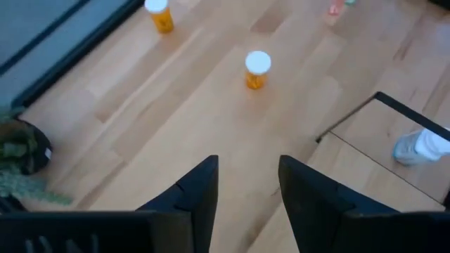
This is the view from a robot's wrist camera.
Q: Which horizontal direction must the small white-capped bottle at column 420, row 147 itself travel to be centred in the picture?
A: Left
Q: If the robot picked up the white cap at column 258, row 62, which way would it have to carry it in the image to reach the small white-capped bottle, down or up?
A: Down
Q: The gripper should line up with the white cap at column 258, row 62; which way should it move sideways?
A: Right
